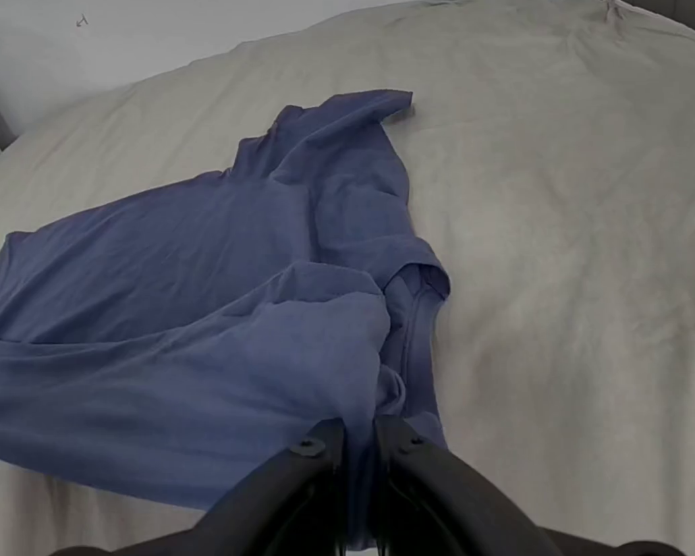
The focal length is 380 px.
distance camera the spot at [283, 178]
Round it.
It's roughly 35 cm from the lens.

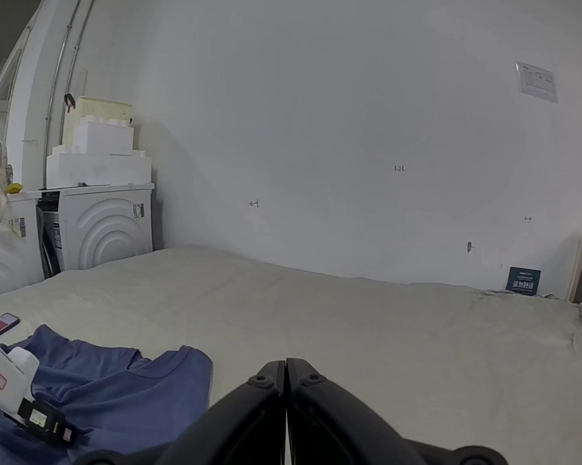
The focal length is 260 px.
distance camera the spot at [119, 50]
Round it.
It's roughly 151 cm from the lens.

